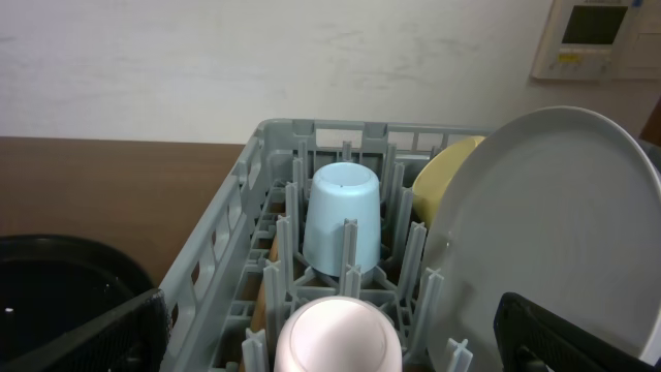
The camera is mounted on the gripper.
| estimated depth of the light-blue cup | 27.7 cm |
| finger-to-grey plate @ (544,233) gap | 17.1 cm |
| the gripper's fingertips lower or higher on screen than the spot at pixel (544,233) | lower |
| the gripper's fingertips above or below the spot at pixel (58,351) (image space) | above |
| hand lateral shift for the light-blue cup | 1.4 cm right |
